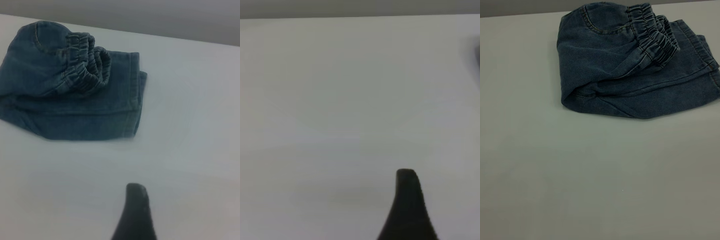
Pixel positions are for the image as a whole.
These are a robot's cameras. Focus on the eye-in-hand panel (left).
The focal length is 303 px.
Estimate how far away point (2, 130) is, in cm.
57.3
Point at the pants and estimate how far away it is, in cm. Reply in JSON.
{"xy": [67, 110], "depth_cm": 57.9}
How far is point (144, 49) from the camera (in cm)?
72.7
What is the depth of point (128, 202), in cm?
47.7
